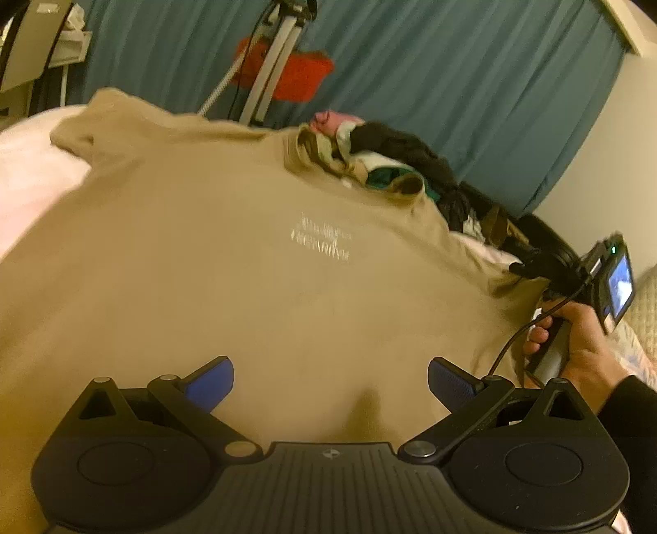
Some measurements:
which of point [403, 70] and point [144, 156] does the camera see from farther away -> Point [403, 70]
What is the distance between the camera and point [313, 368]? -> About 18.3 cm
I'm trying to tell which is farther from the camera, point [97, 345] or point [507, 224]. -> Point [507, 224]
